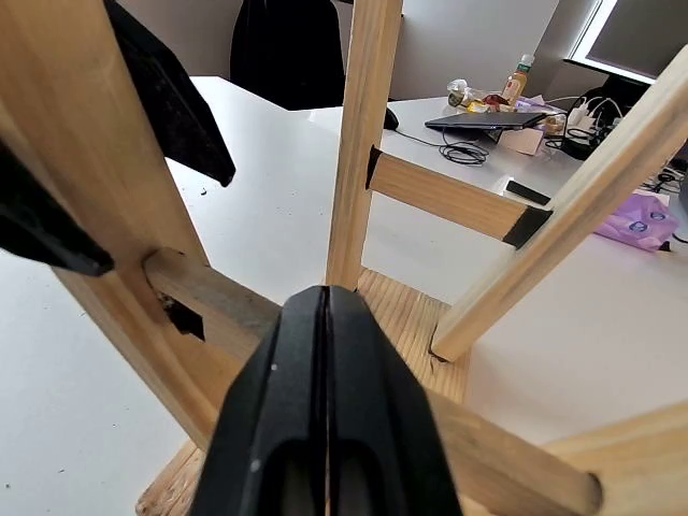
> How long is the wooden bar @ x=443, y=196 physically?
~9.5 centimeters
> Of the wooden bar @ x=443, y=196 and the purple tissue box, which has the smaller depth?
the wooden bar
